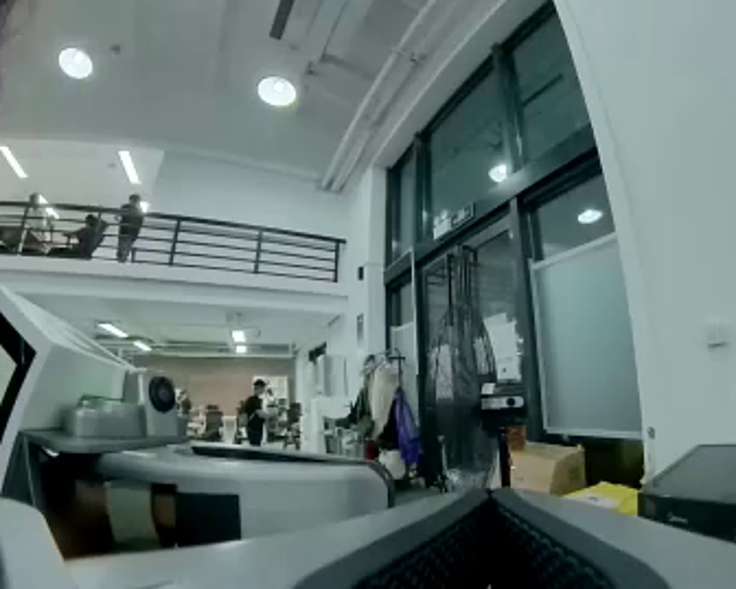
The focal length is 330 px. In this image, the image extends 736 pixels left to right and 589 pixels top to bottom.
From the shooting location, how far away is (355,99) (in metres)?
4.757

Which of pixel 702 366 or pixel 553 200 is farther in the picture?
pixel 553 200

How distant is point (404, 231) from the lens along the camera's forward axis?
4.432 meters

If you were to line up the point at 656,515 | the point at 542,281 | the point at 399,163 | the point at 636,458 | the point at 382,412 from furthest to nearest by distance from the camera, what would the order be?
the point at 399,163 → the point at 382,412 → the point at 542,281 → the point at 636,458 → the point at 656,515

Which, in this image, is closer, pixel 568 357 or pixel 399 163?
pixel 568 357

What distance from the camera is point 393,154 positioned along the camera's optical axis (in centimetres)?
487.2

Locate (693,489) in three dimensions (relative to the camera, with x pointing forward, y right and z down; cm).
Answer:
(38.5, 63.4, 40.6)

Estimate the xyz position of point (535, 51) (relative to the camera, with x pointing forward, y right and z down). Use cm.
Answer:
(254.8, 138.1, -239.2)

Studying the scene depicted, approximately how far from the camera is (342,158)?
5.410 m

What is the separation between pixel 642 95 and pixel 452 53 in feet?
8.605

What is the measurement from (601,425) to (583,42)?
2428 mm

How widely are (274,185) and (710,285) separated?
5956 millimetres

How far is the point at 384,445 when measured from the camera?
3282 mm

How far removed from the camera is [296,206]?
5778mm

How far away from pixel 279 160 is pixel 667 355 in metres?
6.077

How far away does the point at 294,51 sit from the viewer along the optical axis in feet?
13.328

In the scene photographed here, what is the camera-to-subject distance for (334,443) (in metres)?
4.304

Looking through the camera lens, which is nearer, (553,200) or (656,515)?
(656,515)

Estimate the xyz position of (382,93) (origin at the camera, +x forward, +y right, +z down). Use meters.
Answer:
(4.146, 0.047, -2.615)

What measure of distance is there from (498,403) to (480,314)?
178.8 cm

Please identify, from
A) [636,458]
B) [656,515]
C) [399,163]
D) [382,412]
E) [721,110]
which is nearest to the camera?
[656,515]

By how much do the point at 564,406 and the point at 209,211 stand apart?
5439mm

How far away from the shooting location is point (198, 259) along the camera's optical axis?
5.043 m
